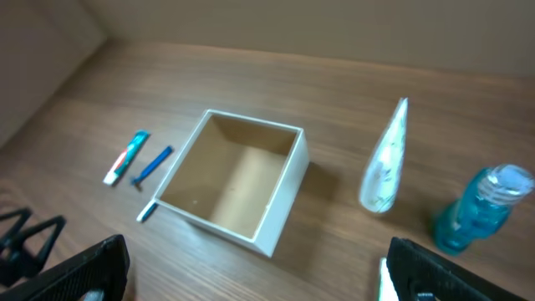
Suppose the blue mouthwash bottle near 474,216 gets flicked horizontally so it crosses the whole picture before leaving. Does it go left or right?
=> left
As seen from the camera, a string stretched from the gripper to the blue mouthwash bottle near 474,216 would run in which direction, right or left?
=> right
